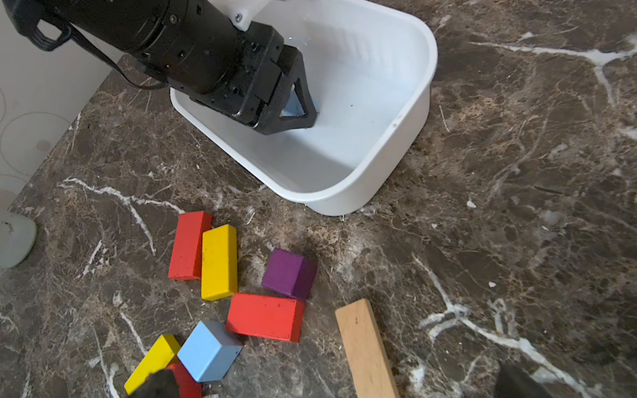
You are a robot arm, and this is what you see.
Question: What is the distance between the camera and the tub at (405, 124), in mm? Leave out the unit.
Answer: 230

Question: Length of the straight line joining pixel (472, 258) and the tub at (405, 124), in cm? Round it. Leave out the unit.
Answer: 10

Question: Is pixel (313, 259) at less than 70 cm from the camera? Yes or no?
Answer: yes

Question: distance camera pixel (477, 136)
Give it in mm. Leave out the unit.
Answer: 259

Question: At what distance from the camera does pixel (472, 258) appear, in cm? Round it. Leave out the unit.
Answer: 23

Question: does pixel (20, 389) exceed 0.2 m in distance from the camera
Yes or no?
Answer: yes

